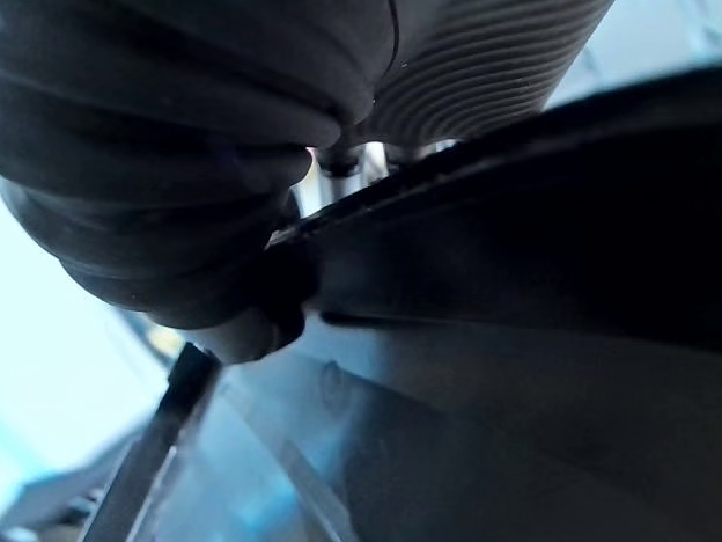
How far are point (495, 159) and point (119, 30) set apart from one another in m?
0.051

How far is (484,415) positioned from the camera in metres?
0.070

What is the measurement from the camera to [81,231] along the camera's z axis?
2.29 inches

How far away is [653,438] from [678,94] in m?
0.049

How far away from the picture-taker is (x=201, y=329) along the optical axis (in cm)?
7.9

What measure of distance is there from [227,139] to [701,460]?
0.086 meters

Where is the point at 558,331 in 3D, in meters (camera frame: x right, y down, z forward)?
(0.042, 0.013, 0.075)

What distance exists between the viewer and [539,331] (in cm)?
7.9

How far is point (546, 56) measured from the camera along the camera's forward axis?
0.082m

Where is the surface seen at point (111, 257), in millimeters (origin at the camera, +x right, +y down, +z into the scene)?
(-44, -2, 60)

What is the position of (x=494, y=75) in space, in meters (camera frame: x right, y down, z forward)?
(0.030, -0.044, 0.083)

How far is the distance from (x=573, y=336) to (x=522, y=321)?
0.51 inches

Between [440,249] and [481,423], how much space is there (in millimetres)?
39

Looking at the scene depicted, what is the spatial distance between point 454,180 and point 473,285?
0.111ft

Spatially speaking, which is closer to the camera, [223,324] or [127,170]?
[127,170]

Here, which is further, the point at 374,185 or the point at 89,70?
the point at 374,185

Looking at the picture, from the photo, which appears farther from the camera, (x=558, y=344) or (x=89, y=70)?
(x=558, y=344)

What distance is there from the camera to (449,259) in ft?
0.280

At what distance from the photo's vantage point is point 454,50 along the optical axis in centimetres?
7.3

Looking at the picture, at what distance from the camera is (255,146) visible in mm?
63

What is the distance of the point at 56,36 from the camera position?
0.047 meters
